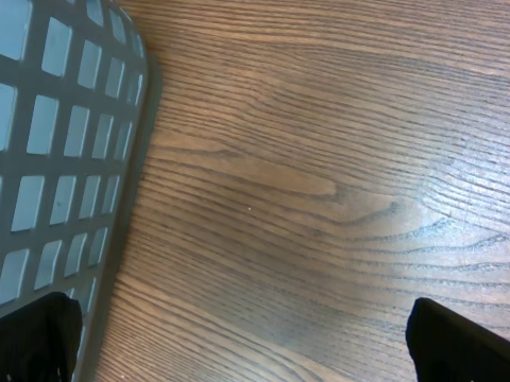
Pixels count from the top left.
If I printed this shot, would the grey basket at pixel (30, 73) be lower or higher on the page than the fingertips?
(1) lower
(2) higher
(2) higher
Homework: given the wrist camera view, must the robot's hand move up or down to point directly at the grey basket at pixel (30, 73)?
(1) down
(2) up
(2) up
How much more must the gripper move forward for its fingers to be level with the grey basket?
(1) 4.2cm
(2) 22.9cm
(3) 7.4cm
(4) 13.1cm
(3) 7.4cm
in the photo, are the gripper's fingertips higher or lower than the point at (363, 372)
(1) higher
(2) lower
(1) higher
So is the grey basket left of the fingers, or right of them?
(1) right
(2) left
(2) left
